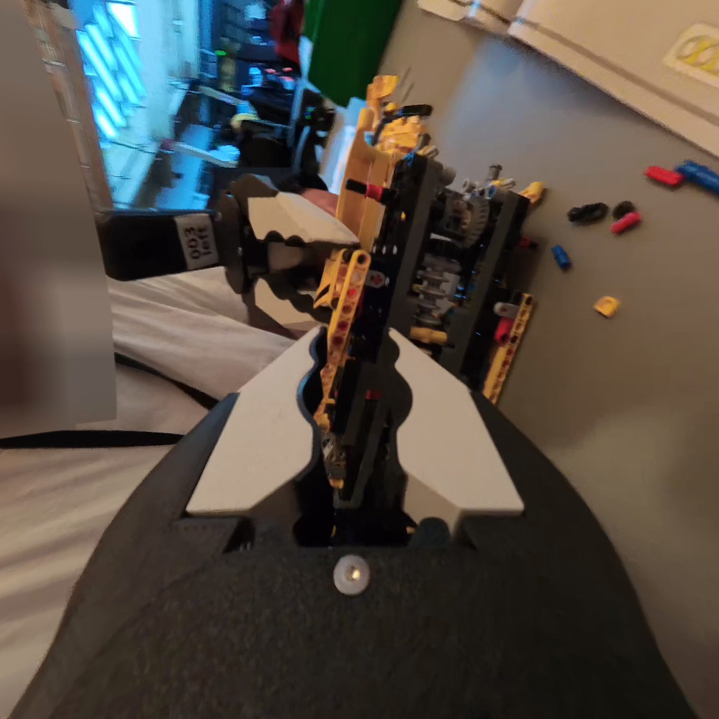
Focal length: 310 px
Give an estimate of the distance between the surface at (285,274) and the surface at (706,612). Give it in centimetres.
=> Approx. 27.1 cm.
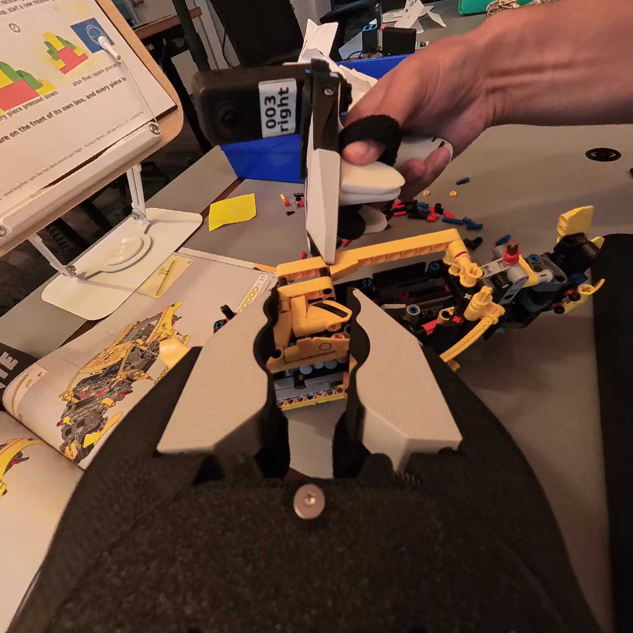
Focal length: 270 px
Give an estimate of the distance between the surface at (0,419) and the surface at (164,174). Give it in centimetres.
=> Approx. 252.8 cm.
